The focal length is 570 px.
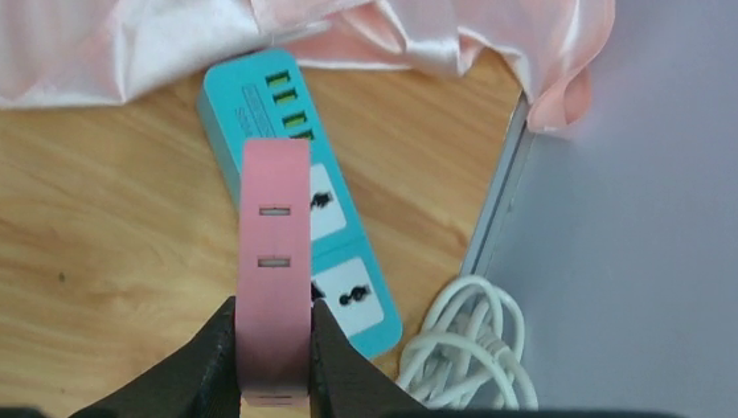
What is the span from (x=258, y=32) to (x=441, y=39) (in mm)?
107

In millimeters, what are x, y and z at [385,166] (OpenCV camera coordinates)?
(9, -26, 350)

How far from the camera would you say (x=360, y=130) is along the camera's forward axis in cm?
34.1

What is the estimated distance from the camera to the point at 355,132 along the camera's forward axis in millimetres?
339

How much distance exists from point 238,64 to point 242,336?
186mm

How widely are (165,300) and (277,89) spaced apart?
122 mm

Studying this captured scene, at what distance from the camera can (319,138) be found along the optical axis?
28.3 centimetres

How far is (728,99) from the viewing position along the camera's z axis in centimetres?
34.6

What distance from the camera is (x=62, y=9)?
0.832 ft

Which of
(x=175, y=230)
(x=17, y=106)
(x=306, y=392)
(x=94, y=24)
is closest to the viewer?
(x=306, y=392)

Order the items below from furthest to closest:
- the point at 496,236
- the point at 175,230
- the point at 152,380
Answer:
the point at 496,236 → the point at 175,230 → the point at 152,380

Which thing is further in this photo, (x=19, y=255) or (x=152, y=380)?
(x=19, y=255)

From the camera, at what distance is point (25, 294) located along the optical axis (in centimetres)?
25.1

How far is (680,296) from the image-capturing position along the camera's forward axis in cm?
32.3

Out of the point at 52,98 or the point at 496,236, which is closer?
the point at 52,98

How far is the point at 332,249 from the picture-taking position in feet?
0.909

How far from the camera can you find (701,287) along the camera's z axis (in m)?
0.316

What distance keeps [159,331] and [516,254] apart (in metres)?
0.263

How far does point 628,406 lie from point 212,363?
11.53 inches

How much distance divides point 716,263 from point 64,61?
341mm

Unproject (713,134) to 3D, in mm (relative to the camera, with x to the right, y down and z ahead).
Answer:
(192, -41, 346)

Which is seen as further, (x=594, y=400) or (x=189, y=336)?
(x=594, y=400)

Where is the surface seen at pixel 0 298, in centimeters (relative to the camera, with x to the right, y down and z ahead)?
(-17.3, 4.2, 24.6)
